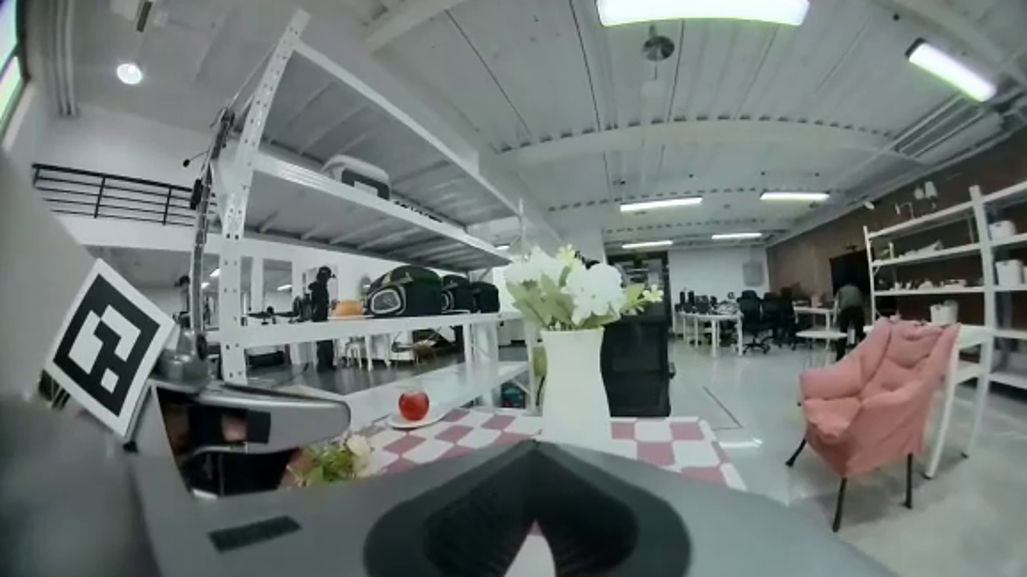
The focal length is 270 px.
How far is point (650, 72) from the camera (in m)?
1.659
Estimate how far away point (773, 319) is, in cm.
440.3
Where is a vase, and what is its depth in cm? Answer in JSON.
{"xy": [574, 385], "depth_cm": 30.1}
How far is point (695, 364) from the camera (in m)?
3.959
